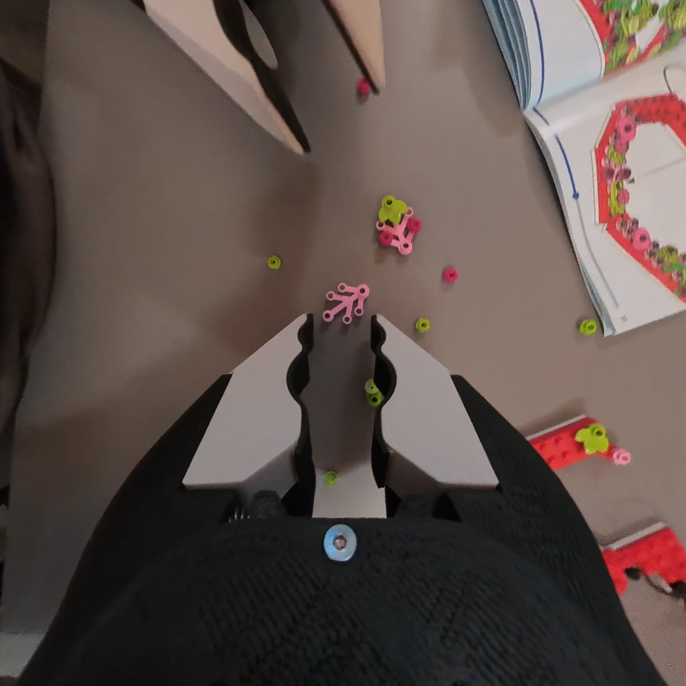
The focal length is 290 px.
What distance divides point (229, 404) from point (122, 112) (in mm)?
203

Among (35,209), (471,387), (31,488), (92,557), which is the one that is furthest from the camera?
(31,488)

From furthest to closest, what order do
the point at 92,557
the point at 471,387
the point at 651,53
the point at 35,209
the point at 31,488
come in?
the point at 31,488, the point at 35,209, the point at 651,53, the point at 471,387, the point at 92,557

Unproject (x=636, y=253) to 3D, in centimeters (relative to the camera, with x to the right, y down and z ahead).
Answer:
(14.9, -4.6, 14.6)

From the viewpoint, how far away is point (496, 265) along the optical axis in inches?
6.13

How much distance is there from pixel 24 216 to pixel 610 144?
0.317 m

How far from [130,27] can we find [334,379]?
23.8 cm

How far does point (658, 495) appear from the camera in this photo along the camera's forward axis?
15.3cm

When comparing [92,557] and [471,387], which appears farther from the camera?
[471,387]

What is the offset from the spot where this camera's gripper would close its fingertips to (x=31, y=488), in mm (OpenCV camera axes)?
(-206, 110, 38)

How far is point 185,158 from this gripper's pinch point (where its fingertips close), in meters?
0.133

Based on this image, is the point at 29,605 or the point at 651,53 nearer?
the point at 651,53

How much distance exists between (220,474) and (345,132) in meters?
0.177

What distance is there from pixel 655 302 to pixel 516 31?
5.82 inches

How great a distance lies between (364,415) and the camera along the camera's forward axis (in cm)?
16.8

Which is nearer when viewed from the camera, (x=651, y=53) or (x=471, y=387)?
(x=471, y=387)

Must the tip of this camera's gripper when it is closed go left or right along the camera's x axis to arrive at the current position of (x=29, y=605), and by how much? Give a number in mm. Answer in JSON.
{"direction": "left", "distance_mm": 213}

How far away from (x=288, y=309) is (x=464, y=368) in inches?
4.14

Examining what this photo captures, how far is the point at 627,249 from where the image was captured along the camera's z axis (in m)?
0.146

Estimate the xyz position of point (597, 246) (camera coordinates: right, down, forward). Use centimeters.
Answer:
(13.0, -4.9, 14.7)

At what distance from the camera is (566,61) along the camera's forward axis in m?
0.135

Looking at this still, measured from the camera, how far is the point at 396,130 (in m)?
0.157

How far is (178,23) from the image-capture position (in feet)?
0.299

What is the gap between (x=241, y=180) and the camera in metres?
0.167

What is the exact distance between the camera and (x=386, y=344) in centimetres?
10.9

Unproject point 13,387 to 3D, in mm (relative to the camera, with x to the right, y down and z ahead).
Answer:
(-203, 27, 178)

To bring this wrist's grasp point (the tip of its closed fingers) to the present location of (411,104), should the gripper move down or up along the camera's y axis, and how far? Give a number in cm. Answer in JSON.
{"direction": "up", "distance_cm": 11.5}
